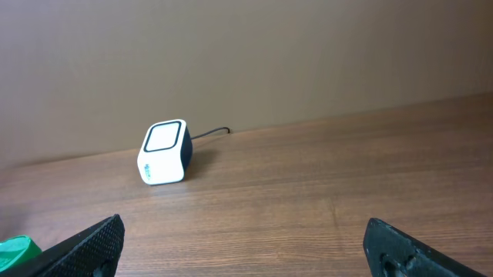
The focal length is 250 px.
* **the green-lidded jar @ (x=19, y=249) along-axis distance ahead of gripper:** 13 cm
* **the green-lidded jar @ (x=19, y=249) lateral offset relative to the gripper:** 26 cm left
* **in-hand camera vertical offset from the gripper's centerline to the green-lidded jar @ (x=19, y=249):** 16 cm down
